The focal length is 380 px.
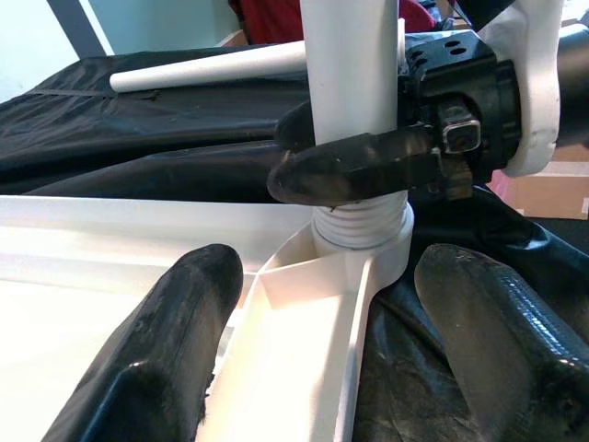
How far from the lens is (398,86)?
15.4 cm

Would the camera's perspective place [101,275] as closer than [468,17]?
No

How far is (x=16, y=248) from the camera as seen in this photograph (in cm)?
24.9

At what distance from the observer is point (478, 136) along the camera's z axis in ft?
0.41

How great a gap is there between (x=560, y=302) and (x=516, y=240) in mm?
37

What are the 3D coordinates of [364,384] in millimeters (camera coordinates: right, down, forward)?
(30, 73, 164)

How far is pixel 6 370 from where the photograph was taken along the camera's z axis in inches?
7.13

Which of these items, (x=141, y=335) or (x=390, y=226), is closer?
(x=141, y=335)

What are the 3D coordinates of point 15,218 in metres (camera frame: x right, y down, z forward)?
(-0.200, -0.001, 0.263)

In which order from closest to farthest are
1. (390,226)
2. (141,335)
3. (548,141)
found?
(141,335) → (548,141) → (390,226)

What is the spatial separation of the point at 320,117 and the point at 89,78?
1.851ft

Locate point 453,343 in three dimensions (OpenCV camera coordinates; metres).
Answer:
(0.036, 0.029, 0.086)

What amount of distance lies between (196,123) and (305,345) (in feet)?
0.85

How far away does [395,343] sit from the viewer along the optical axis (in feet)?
0.58

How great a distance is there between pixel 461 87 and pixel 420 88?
0.55 inches

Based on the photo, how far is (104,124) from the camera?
40.3 cm

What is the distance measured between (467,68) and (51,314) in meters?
0.23

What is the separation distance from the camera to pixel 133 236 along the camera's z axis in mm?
239

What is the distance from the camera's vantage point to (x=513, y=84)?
12.6 cm

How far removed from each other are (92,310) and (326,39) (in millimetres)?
181

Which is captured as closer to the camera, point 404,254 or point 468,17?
point 468,17

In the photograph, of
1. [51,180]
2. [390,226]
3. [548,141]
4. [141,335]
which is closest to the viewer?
[141,335]

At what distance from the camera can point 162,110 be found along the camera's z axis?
16.54 inches
